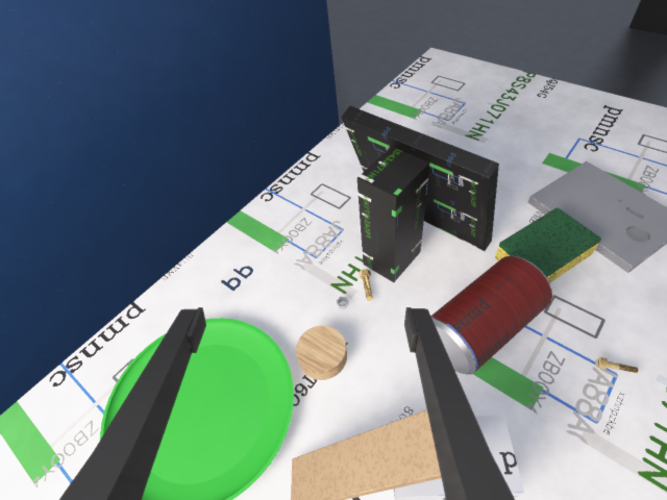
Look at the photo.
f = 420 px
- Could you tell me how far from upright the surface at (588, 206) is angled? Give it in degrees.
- Around 90 deg.
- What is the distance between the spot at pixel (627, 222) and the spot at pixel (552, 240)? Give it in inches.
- Around 4.3 inches.
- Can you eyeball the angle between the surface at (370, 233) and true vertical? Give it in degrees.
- Around 0 deg.
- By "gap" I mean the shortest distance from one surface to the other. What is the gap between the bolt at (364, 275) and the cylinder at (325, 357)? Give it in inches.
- Around 2.2 inches.
